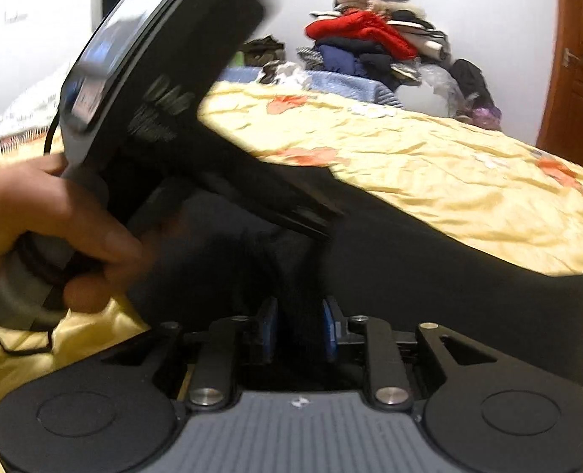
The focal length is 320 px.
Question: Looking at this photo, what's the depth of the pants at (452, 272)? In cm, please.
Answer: About 21.0 centimeters from the camera.

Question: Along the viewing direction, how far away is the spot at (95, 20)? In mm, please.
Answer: 1524 millimeters from the camera.

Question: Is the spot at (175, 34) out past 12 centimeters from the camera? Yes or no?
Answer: no

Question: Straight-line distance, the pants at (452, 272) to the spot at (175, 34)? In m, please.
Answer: They're about 0.222 meters apart.

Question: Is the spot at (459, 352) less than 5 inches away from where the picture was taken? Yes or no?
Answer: yes

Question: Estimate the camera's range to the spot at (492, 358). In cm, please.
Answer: Around 6.5 centimeters.

